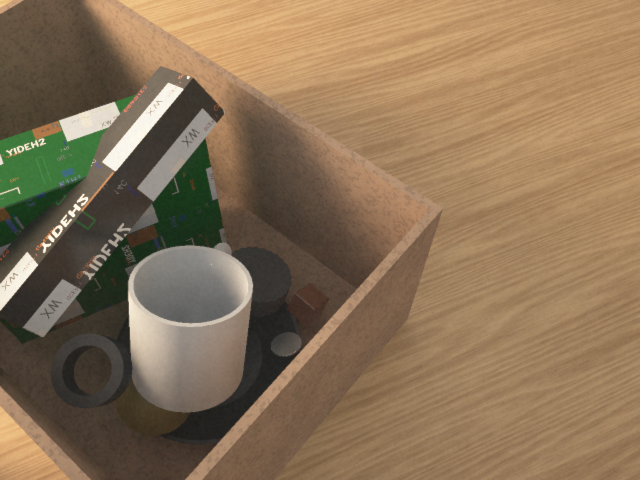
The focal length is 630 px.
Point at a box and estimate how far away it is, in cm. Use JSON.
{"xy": [104, 199], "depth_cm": 40.2}
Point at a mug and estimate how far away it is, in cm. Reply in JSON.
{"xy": [189, 350], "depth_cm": 38.5}
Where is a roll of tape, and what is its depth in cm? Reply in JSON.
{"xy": [67, 364], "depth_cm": 41.3}
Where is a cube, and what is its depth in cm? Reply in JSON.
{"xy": [307, 304], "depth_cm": 51.0}
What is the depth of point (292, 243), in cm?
58.8
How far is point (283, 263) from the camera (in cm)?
53.2
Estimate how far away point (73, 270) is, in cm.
40.6
